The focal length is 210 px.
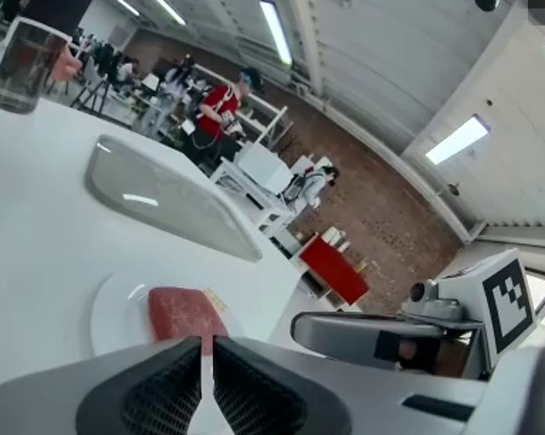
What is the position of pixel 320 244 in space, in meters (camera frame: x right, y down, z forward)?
(0.764, 0.423, 3.511)

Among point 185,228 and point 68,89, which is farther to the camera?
point 68,89

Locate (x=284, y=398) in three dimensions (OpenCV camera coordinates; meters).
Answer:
(0.008, 0.061, 0.061)

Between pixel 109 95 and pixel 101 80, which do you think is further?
pixel 109 95

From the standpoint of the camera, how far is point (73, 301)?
0.10 metres

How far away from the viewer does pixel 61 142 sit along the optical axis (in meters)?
0.21

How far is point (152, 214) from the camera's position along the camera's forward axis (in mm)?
263

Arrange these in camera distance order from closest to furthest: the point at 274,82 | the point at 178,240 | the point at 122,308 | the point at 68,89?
the point at 122,308 < the point at 178,240 < the point at 68,89 < the point at 274,82

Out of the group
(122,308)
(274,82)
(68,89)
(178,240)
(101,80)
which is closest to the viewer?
(122,308)

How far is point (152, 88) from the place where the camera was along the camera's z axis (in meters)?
2.37

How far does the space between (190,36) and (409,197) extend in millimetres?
5927

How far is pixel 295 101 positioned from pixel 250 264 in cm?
446.5

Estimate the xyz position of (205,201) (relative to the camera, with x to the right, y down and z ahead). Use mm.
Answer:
(-155, -38, 483)

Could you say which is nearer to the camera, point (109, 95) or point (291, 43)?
point (109, 95)

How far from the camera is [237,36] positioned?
359.3 centimetres

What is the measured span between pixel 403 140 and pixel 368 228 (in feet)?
5.16

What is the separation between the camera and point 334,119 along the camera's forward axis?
3841mm

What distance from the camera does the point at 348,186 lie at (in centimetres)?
390.1

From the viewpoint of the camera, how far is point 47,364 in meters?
0.06

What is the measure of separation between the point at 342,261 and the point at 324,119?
258.2cm

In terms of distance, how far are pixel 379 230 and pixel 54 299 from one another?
4205mm

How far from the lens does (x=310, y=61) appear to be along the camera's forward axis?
305.8cm

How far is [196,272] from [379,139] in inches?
175.14
